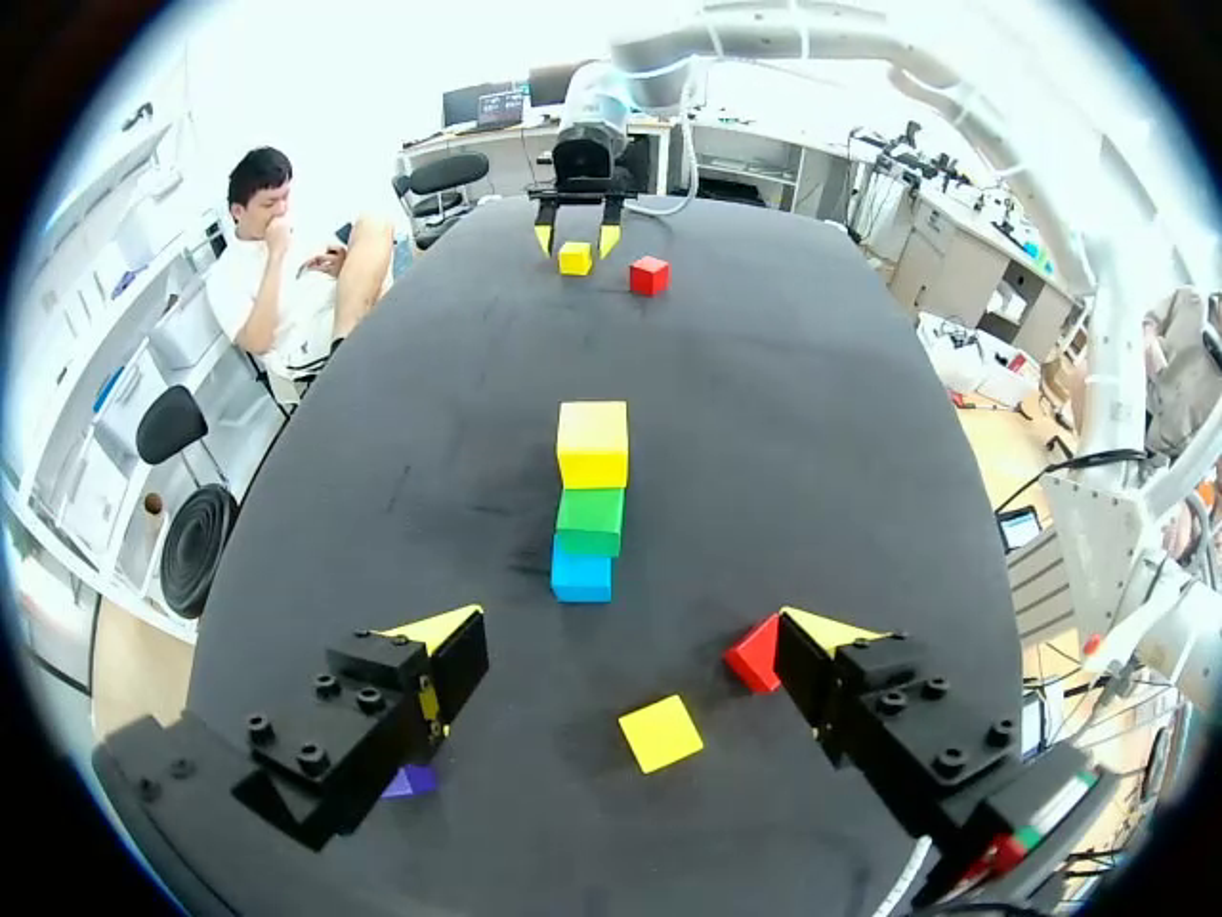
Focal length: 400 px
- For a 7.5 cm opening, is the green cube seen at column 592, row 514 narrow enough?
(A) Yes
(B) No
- (A) Yes
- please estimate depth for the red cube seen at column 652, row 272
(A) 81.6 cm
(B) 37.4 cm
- (B) 37.4 cm
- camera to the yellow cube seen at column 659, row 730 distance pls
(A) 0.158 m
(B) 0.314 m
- (A) 0.158 m
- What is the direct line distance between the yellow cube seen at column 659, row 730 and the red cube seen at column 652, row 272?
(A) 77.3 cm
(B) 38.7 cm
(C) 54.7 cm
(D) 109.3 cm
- (B) 38.7 cm
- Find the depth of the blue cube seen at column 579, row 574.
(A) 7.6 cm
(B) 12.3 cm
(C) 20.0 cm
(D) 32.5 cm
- (C) 20.0 cm
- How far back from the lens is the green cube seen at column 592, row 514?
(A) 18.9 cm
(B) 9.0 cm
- (A) 18.9 cm
